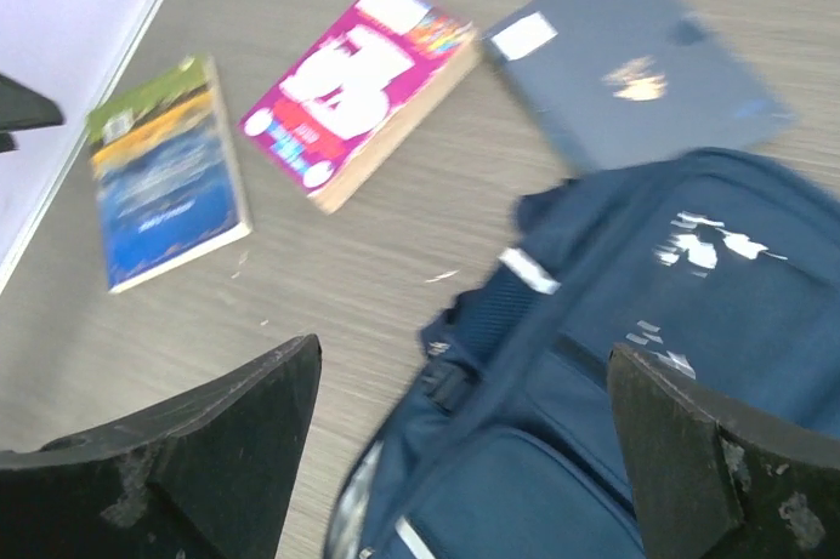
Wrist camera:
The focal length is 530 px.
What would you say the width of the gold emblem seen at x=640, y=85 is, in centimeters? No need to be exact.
4 cm
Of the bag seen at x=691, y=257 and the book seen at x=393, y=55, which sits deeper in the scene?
the book
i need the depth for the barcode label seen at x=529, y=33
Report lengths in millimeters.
451 mm
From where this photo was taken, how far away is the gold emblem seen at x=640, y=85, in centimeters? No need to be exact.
42 cm
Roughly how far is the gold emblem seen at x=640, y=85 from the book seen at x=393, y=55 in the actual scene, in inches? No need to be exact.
8 in
